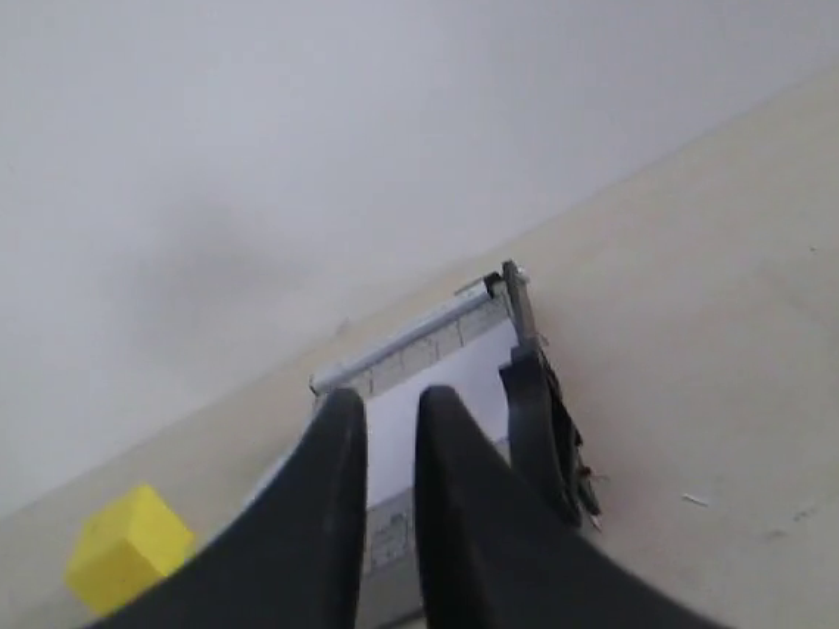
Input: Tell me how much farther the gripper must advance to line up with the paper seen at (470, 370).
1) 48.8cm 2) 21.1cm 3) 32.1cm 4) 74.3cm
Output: 3)
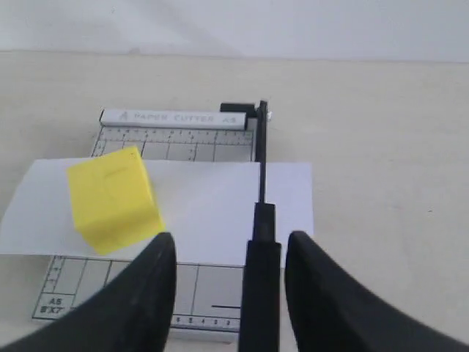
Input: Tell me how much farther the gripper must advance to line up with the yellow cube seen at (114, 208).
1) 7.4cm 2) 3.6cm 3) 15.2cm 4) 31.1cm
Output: 3)
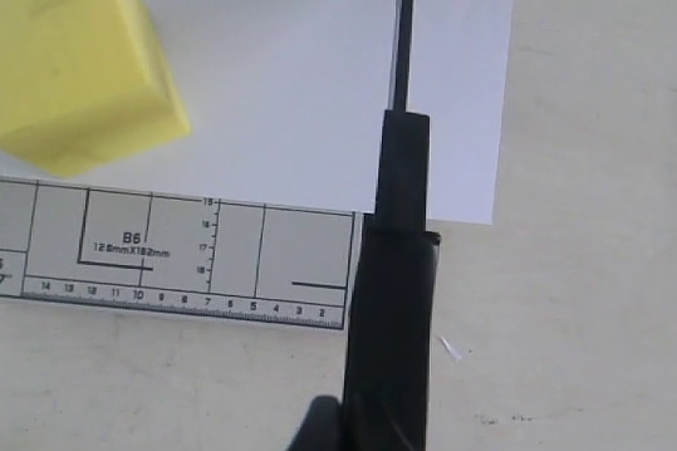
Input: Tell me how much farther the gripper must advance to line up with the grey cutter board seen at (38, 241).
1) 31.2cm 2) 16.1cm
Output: 2)
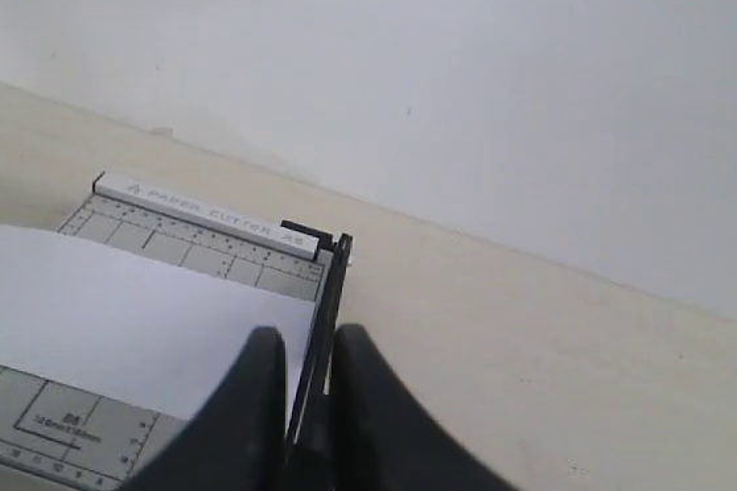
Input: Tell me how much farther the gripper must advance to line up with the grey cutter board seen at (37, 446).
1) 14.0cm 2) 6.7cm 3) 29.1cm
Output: 1)
